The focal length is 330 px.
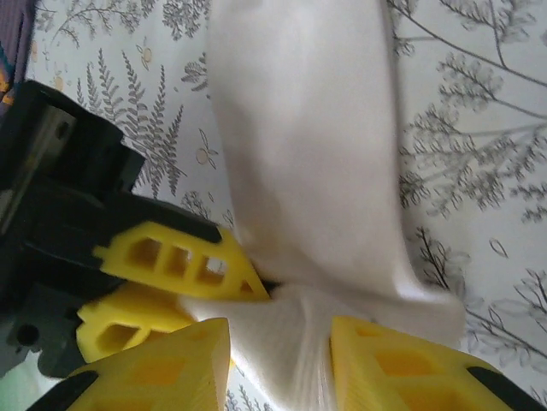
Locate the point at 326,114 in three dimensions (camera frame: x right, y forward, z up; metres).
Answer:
(0.019, 0.124, 0.034)

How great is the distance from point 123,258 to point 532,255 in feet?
0.40

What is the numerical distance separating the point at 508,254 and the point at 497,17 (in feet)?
0.22

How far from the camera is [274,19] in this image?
0.13m

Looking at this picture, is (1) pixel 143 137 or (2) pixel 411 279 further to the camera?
(1) pixel 143 137

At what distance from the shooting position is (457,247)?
4.11 inches

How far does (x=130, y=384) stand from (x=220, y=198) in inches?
4.41

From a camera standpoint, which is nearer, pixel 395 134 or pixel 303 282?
pixel 395 134

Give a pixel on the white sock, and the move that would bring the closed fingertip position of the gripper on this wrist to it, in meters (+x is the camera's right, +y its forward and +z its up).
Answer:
(308,145), offset (0.011, 0.037, 0.059)

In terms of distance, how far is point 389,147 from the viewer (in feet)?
0.37

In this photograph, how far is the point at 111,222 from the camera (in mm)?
104

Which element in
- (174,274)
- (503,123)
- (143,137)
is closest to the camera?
(503,123)

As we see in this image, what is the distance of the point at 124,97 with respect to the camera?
21.0 centimetres

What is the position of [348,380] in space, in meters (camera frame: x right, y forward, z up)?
(0.016, 0.073, -0.039)

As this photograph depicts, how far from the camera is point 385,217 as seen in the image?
0.374ft

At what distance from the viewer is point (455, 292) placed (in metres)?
0.11

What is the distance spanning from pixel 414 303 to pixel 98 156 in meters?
0.13

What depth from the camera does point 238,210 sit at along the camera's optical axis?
0.513 feet
